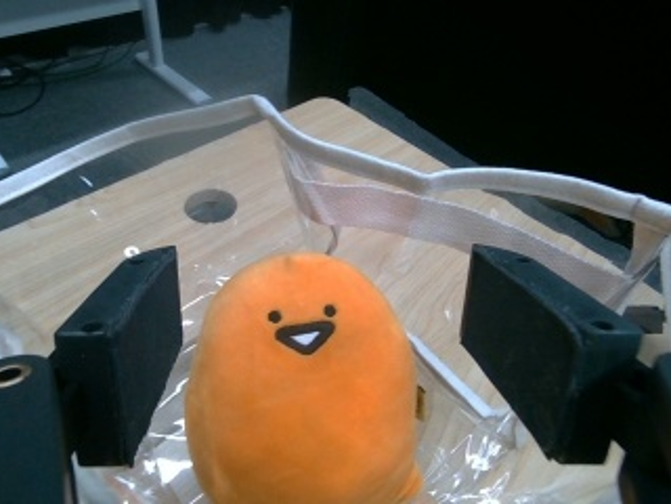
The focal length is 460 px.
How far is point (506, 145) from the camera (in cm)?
122.0
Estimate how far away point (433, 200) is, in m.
0.24
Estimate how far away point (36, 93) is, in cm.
167.6
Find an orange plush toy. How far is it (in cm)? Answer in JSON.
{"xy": [302, 421], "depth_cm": 20.4}
